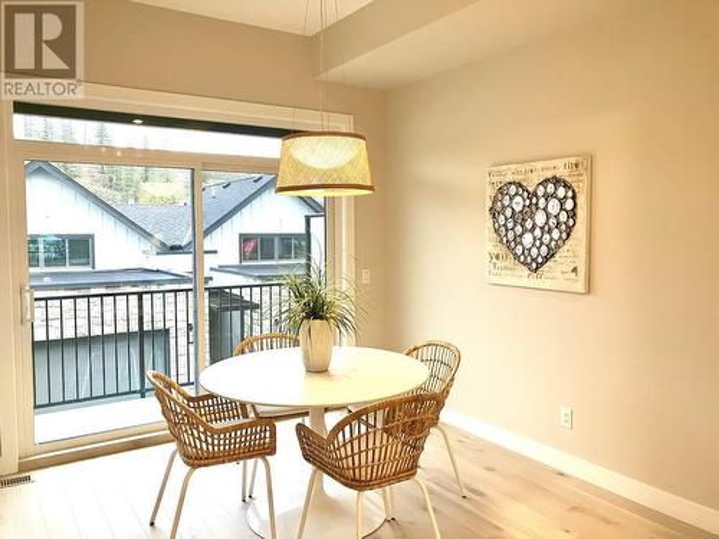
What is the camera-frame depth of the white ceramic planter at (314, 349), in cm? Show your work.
Edges: (316, 319), (316, 373)
Physical size parallel to the image plane ≈ 25.9 cm
Size in pixels = 373 - 319 = 54 px
Focal length ≈ 540 px
Depth = focal length · physical size / size in pixels = 540 · 25.9 / 54 = 259.0 cm
